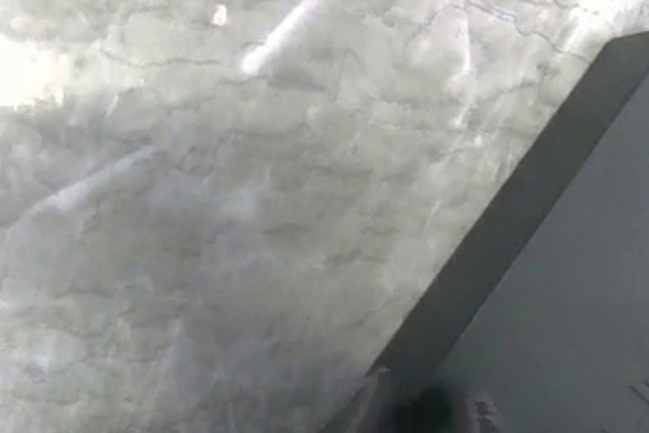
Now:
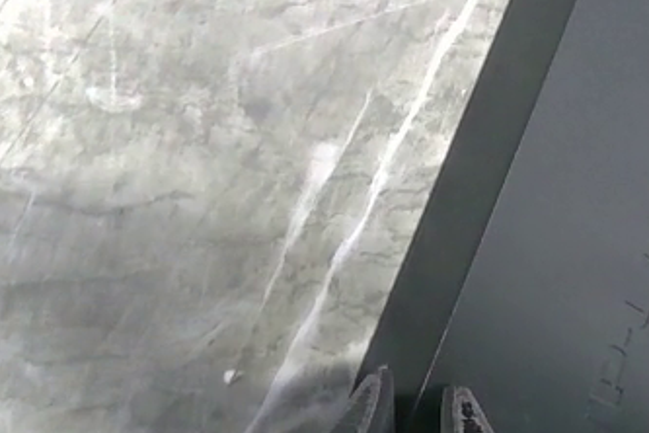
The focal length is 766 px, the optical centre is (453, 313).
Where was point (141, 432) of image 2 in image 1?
out of view
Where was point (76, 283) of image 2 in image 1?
out of view
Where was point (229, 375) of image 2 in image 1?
out of view
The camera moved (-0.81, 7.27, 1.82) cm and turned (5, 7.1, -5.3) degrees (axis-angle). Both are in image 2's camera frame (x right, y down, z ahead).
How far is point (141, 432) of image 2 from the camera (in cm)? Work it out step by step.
In image 1: out of view, so can't triangulate
Depth by eye ≈ 14.4 cm
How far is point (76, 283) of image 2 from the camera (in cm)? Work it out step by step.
In image 1: out of view, so can't triangulate
Depth by eye ≈ 13.4 cm
